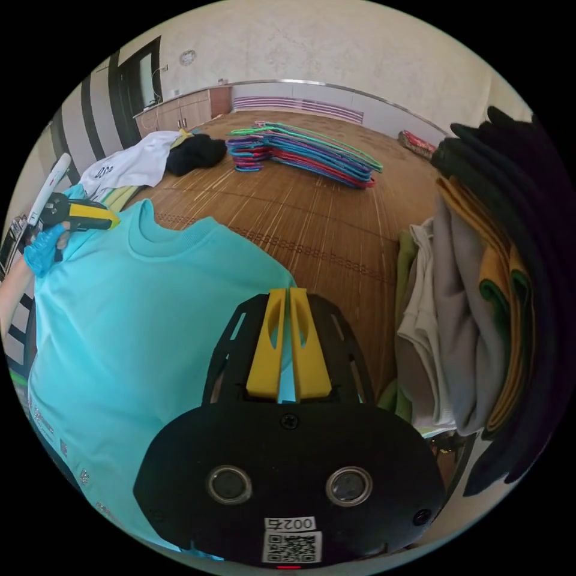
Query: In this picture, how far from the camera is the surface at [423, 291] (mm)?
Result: Approximately 180 millimetres
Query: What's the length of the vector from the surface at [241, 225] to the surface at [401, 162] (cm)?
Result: Approximately 103.6 centimetres
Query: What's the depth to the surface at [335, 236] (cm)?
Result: Approximately 29.3 centimetres
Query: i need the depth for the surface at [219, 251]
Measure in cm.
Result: Approximately 21.1 centimetres
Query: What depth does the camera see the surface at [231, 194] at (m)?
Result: Approximately 0.324 metres
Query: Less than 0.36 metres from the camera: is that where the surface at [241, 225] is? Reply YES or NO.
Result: YES
